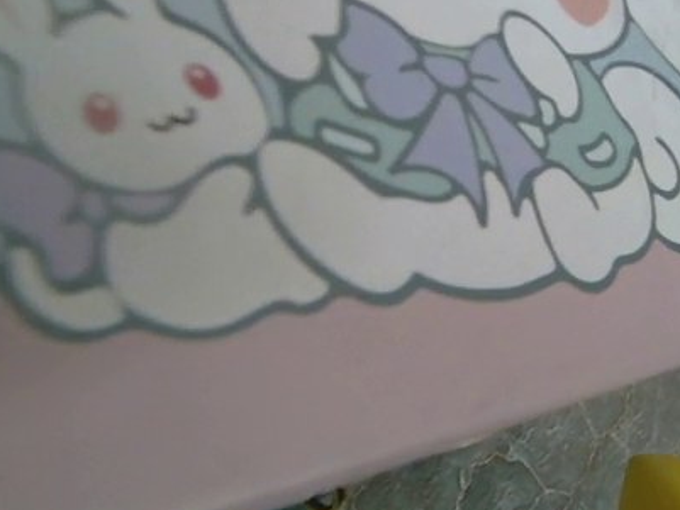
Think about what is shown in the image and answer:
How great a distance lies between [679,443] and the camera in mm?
178

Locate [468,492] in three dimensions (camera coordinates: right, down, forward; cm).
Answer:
(2.7, 4.9, 13.7)

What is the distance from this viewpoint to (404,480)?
12.9 centimetres

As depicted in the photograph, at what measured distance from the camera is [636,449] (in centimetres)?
16.9

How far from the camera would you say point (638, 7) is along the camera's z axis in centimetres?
7.6

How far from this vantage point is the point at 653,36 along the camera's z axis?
76mm

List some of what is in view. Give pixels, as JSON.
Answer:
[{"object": "padlock", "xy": [326, 504]}]

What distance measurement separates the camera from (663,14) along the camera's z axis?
7.9 cm

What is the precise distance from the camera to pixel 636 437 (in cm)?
16.9

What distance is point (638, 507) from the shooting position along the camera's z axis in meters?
0.09
